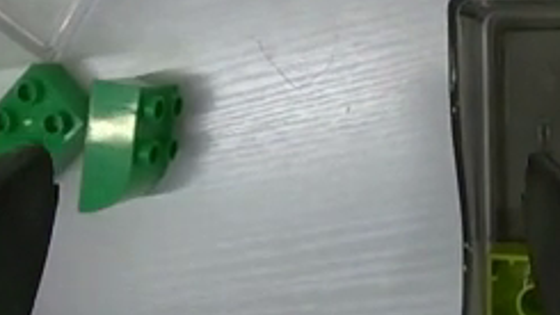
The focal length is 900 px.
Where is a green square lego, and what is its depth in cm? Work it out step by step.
Position in the image: (133, 112)
Opposite edges: (125, 198), (139, 80)
Span in pixels = √((139 − 125)² + (198 − 80)²) = 119 px
Physical span ≈ 4.2 cm
Depth = focal length × physical span ÷ span in pixels = 900 × 4.2 ÷ 119 = 31.8 cm
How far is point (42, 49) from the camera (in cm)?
35.4
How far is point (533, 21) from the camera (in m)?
0.30
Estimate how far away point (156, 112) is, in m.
0.32
